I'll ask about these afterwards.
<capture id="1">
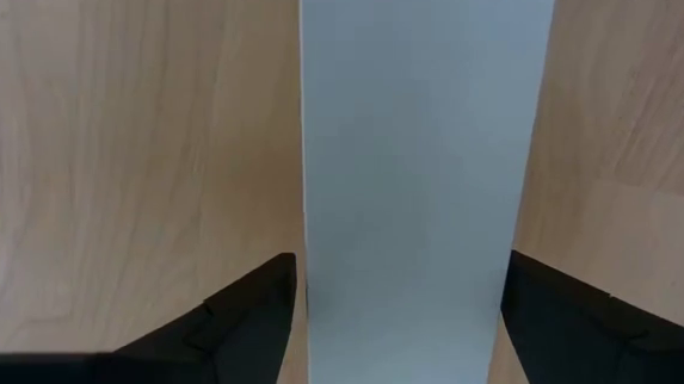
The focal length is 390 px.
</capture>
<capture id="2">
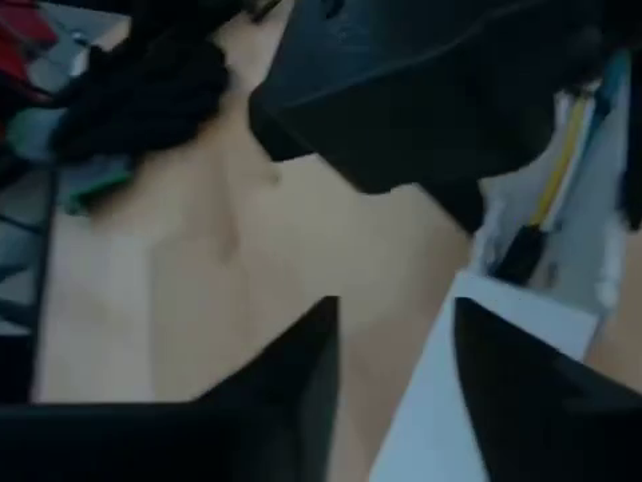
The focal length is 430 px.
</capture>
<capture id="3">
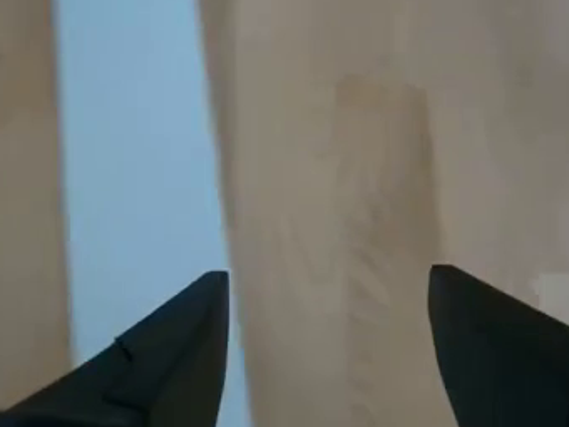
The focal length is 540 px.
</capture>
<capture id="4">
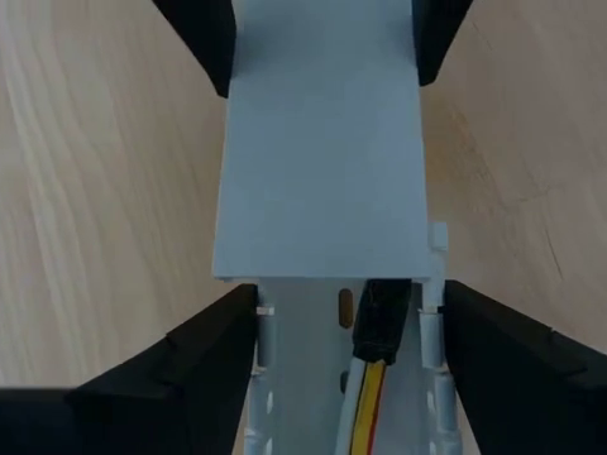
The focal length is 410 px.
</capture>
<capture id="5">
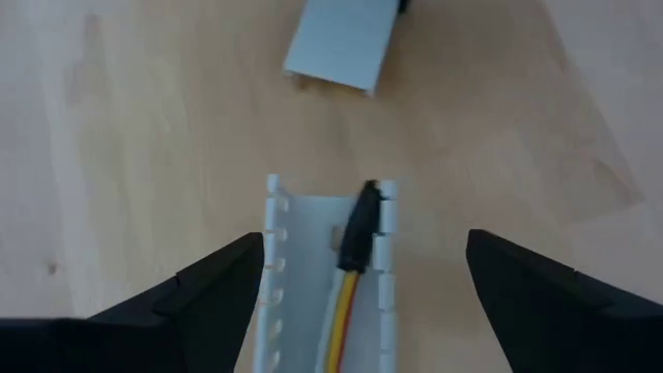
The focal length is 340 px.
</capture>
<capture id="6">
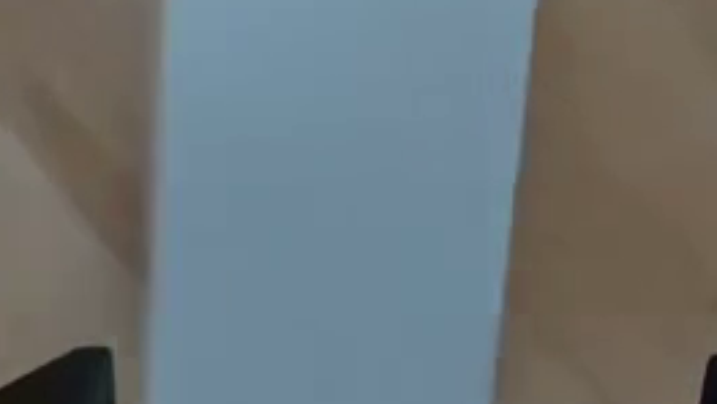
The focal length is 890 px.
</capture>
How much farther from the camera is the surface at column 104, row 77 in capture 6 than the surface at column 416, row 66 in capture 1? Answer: 0.057 metres.
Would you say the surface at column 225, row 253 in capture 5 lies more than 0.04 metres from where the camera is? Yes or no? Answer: Yes.
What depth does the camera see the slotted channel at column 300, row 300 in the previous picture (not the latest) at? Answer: 0.172 metres.
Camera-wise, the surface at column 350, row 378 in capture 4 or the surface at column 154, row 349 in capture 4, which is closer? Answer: The surface at column 154, row 349 in capture 4.
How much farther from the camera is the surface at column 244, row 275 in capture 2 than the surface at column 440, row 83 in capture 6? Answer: 0.174 metres.
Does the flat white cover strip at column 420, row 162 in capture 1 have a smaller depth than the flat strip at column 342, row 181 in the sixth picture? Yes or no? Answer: Yes.
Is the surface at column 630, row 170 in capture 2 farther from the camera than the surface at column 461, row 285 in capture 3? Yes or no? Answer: Yes.
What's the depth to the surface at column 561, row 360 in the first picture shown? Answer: 0.073 metres.
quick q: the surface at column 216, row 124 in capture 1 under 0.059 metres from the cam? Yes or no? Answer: No.
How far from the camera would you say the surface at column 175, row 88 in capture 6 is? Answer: 0.130 metres.
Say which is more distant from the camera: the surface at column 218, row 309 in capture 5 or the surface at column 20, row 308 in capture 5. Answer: The surface at column 20, row 308 in capture 5.
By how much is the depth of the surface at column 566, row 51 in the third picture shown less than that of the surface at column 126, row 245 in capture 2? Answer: 0.100 metres.
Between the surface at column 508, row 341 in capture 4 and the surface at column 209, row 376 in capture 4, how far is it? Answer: 0.052 metres.
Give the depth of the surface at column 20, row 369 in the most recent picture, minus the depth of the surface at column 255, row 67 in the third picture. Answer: -0.073 metres.
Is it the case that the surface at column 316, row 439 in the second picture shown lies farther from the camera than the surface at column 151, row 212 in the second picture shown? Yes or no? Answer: No.
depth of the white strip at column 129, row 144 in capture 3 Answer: 0.187 metres.
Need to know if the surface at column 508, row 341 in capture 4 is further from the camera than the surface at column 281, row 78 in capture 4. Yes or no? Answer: No.
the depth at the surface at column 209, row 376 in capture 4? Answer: 0.067 metres.
